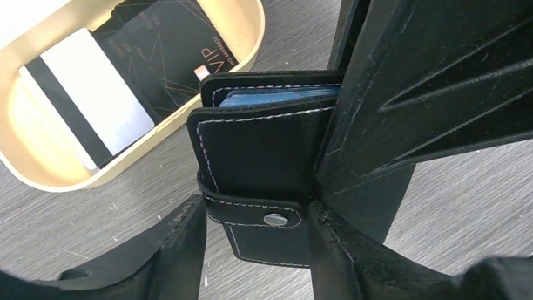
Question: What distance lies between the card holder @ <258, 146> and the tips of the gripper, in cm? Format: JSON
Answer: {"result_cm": 3.7}

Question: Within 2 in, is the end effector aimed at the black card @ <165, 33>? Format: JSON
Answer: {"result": false}

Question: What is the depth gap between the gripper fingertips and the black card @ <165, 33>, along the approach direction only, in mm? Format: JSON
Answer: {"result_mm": 159}

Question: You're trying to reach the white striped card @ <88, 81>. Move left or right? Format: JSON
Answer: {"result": "left"}

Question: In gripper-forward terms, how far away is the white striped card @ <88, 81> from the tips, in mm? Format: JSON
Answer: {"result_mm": 124}

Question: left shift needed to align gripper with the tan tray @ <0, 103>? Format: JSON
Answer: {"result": true}

